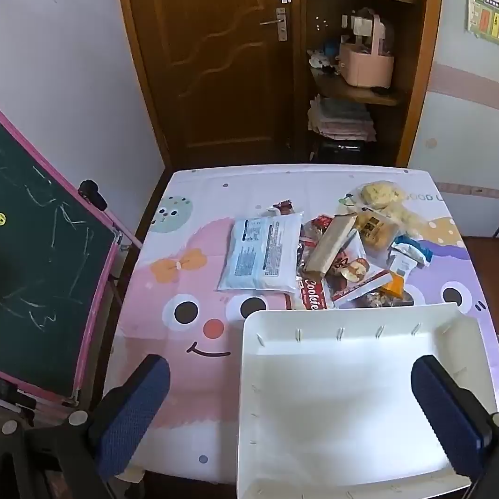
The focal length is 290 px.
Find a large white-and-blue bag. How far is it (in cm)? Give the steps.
Position in the image: (263, 254)
Edges: (228, 249), (296, 255)
Apparent span = sqrt((296 - 228)^2 + (255 - 249)^2) = 68 px
True span: about 11.7 cm
Depth = focal length * true span / apparent span = 290 * 11.7 / 68 = 49.9 cm
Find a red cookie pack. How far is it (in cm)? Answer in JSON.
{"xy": [312, 294], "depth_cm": 44.2}
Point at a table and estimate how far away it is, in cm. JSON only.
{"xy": [177, 380], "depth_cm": 38.3}
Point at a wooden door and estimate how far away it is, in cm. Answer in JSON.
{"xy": [214, 53], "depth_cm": 111.3}
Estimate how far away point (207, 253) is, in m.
0.513
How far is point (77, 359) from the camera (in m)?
0.521
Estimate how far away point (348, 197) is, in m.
0.587
